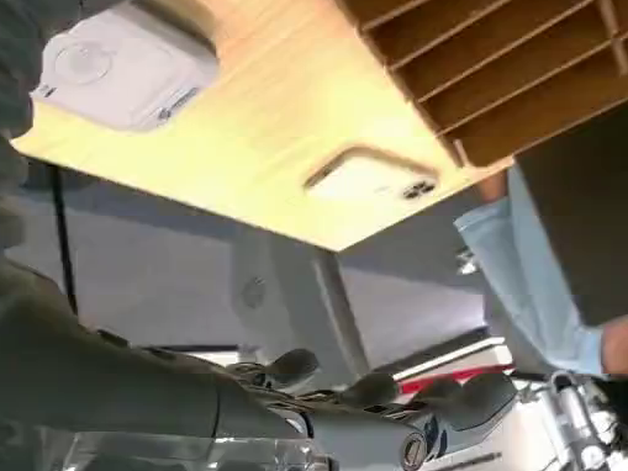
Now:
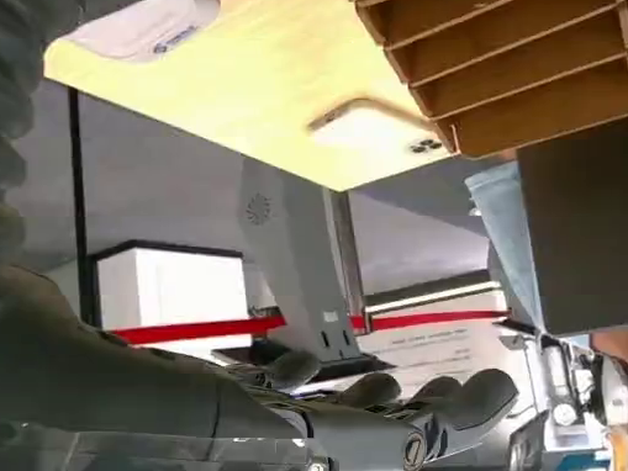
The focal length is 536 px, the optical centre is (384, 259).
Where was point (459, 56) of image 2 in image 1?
[458, 66]
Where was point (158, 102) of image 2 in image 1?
[160, 175]
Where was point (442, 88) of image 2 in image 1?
[444, 101]
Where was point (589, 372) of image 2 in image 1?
[606, 413]
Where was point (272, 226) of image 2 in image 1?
[267, 304]
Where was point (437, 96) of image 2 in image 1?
[440, 111]
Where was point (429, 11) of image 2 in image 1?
[426, 26]
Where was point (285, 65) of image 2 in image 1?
[280, 123]
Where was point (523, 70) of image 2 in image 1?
[519, 72]
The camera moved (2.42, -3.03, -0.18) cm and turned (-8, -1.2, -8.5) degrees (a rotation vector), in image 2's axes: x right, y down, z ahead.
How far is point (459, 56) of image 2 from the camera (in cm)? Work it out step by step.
In image 1: (458, 66)
Lens distortion: small
Without the rotation = (458, 66) rotated by (8, 1.2, 8.5) degrees = (510, -9)
Parallax in y = -9 - 56 = -65 px
Pixels from centre = -9 - 259 = -268 px
Depth = (focal length · move down - pixels from centre · move ahead) / parallax = (536 · (-3.03) - (-268) · (-0.18)) / (-65) = (-1624.08 - 48.24) / (-65) = -1672.32 / (-65) = 25.7 cm
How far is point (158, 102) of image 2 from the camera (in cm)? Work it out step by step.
In image 1: (160, 175)
Lens distortion: small
Without the rotation = (160, 175) rotated by (8, 1.2, 8.5) degrees = (186, 65)
Parallax in y = 65 - 102 = -37 px
Pixels from centre = 65 - 259 = -194 px
Depth = (focal length · move down - pixels from centre · move ahead) / parallax = (536 · (-3.03) - (-194) · (-0.18)) / (-37) = (-1624.08 - 34.92) / (-37) = -1659 / (-37) = 44.8 cm
